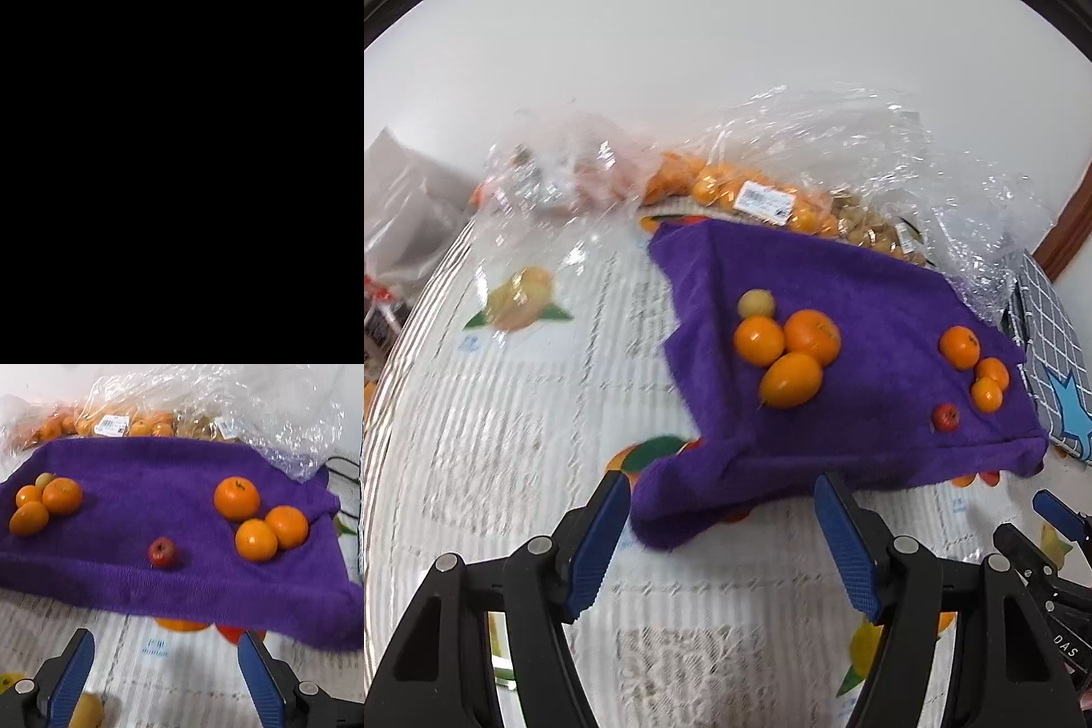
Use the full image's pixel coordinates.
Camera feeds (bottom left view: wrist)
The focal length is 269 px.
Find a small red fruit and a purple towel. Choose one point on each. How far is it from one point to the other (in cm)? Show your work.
Small red fruit: pixel (161, 552), depth ≈ 19.6 cm
Purple towel: pixel (151, 466), depth ≈ 30.9 cm
Offset across the image ≈ 11.1 cm
Depth offset = 30.9 - 19.6 = 11.3 cm
Total distance = √(offset across the image² + depth offset²) = √(11.1² + 11.3²) = 15.8 cm
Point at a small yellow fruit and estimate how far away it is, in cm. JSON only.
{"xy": [86, 713], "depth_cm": 12.8}
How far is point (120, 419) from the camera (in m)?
0.364
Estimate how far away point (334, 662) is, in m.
0.155
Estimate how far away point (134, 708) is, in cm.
14.6
